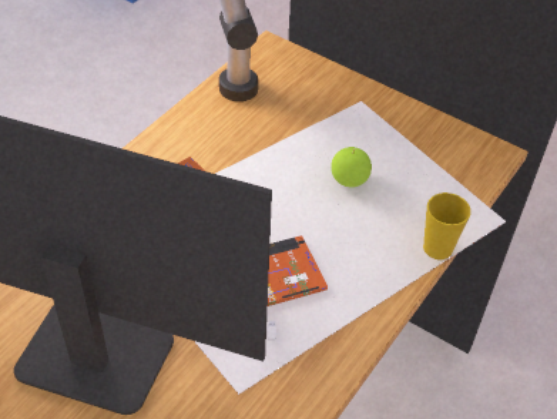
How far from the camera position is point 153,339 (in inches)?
56.18

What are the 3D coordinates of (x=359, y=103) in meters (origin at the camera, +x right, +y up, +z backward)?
(0.177, 0.229, -1.866)

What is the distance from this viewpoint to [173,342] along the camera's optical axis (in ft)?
4.69

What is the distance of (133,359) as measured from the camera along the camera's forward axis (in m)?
1.40

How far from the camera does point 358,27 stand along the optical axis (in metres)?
2.02

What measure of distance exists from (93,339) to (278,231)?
1.437ft

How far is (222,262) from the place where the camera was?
1112mm

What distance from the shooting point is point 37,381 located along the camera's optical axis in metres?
1.37

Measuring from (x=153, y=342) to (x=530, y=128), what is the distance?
99.0 centimetres

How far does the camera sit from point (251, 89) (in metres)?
1.84

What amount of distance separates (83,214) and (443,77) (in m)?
1.08

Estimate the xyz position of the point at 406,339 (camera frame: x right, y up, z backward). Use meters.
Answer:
(0.387, -0.394, -2.555)

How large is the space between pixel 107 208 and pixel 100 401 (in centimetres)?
38.8

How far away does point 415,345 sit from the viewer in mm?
2542
